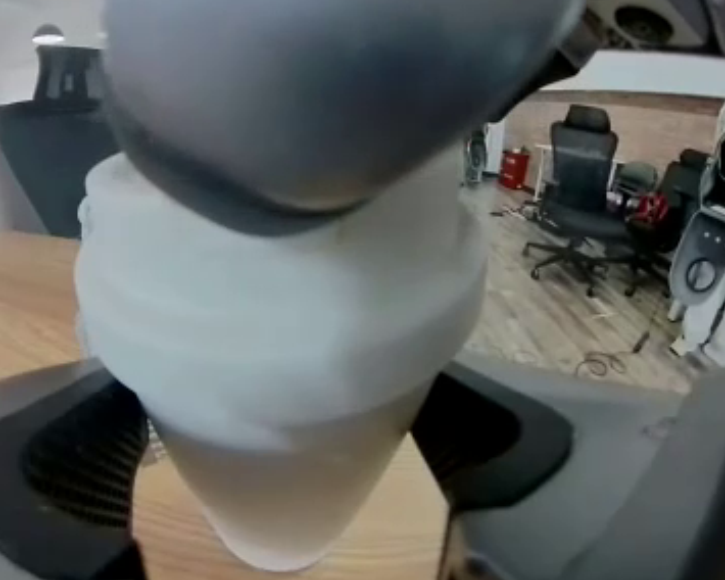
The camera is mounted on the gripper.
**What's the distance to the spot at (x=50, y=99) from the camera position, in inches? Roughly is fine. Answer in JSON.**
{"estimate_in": 15}

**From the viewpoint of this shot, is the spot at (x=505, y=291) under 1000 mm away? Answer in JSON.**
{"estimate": false}

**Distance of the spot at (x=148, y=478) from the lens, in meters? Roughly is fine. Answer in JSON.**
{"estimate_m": 0.16}

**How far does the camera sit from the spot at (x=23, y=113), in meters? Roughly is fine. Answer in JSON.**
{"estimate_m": 0.33}

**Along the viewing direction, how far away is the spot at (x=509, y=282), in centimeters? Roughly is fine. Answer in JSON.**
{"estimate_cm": 203}

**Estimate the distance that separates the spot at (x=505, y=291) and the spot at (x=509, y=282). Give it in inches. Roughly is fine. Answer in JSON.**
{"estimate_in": 5}

